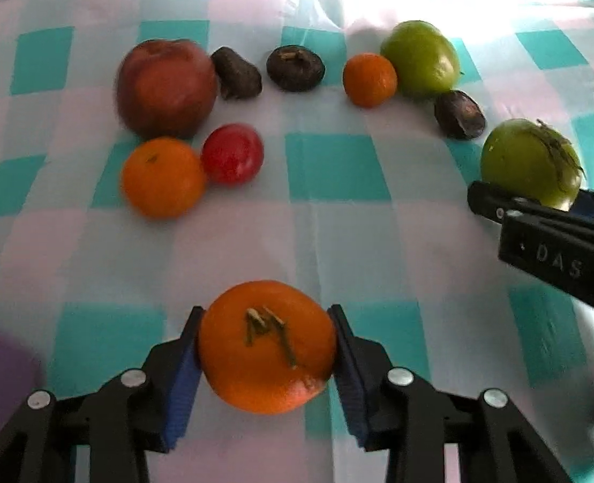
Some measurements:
<question>What's the as-the-crow-flies distance from the brown-red apple @ (166, 88) to the red tomato @ (231, 154)?</question>
<answer>5.3 cm</answer>
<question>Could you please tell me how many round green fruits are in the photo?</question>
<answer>Two</answer>
<question>Need depth of the spot at (529, 205) from the camera.</question>
<answer>11.5 cm</answer>
<question>How far does the brown-red apple @ (166, 88) lie from the point of view of this shot?</question>
<answer>15.1 cm</answer>
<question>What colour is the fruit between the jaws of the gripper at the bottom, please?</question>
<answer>Orange</answer>
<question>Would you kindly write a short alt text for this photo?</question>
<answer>A black gripper closes around a fruit on a checked tablecloth, with more fruits scattered behind it.</answer>
